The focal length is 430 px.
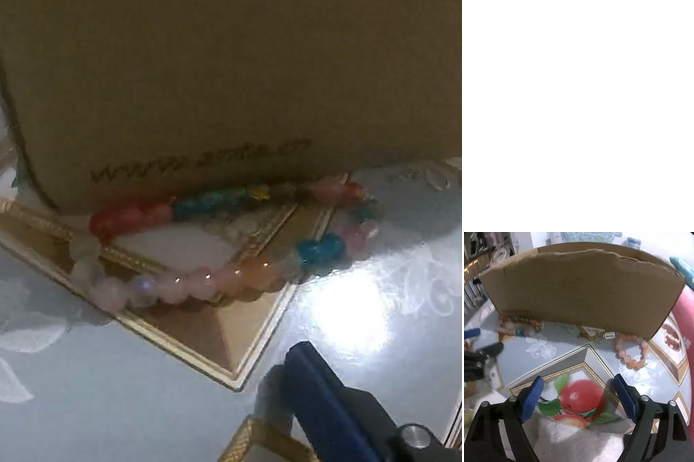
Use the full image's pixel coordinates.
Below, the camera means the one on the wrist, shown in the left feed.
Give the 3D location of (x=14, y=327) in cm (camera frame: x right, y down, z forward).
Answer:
(-6.5, 3.0, 11.5)

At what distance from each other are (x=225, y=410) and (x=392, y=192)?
11.3cm

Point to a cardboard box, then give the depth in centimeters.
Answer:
(249, 20), 9.5 centimeters

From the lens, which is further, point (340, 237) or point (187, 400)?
point (340, 237)

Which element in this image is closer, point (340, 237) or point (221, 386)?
point (221, 386)

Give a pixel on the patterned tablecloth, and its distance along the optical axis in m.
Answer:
[82, 417], 0.106 m

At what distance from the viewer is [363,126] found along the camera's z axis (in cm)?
14.6

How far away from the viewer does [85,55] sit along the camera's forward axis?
89 millimetres

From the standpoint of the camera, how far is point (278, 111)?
0.126 meters

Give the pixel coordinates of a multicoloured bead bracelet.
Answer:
(221, 243)

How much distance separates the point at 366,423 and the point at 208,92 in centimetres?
9.0

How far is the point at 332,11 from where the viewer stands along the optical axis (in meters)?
0.100

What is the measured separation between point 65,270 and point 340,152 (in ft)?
0.348

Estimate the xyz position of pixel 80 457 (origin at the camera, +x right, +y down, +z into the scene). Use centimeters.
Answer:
(-3.8, 6.3, 10.0)

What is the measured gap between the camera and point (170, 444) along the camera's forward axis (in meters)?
0.107

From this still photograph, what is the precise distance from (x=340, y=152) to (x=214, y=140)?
0.177 ft

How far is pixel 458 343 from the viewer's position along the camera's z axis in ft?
0.459

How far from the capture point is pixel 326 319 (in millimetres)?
137

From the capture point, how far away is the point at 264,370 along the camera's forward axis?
0.406 ft

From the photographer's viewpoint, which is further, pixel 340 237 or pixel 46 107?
pixel 340 237
